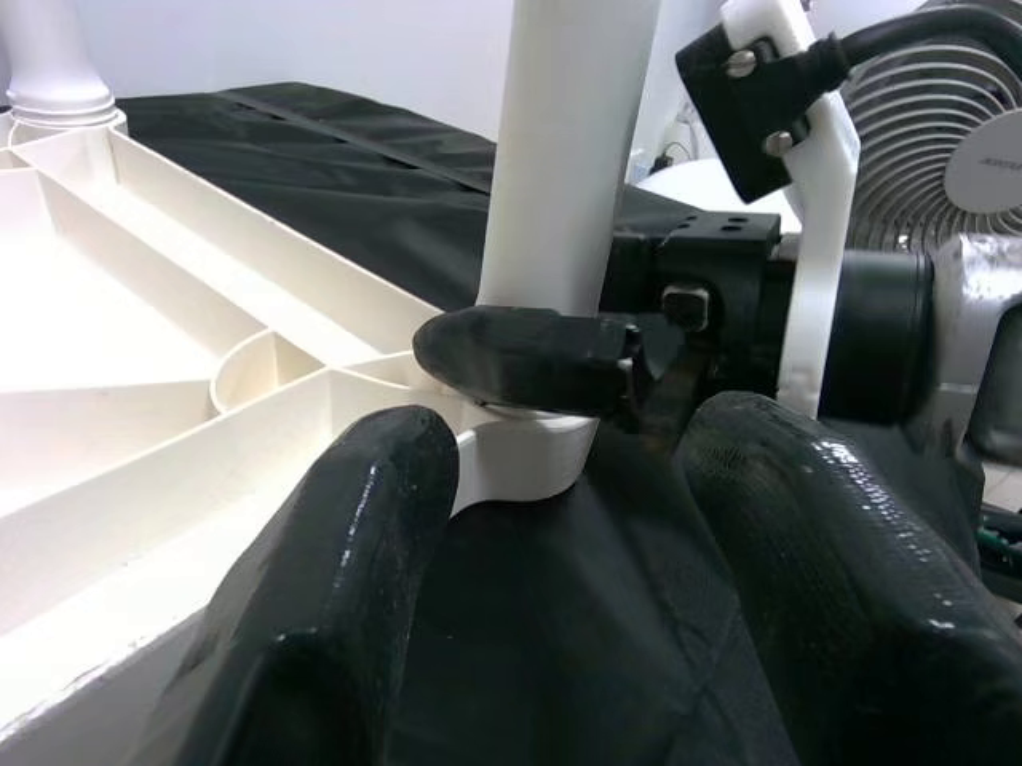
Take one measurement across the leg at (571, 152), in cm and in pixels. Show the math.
Actual size ≈ 3.2 cm
Endpoints: (499, 143), (626, 159)
Size in the image = √((626 - 499)² + (159 - 143)²) = 128 px
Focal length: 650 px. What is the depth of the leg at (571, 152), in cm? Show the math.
Depth = focal length · actual size / size in the image = 650 · 3.2 / 128 = 16.2 cm
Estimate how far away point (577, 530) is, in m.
0.194
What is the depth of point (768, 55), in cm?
12.9
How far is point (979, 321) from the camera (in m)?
0.136
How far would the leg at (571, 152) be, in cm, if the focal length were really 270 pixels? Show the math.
Depth = focal length · actual size / size in the image = 270 · 3.2 / 128 = 6.8 cm
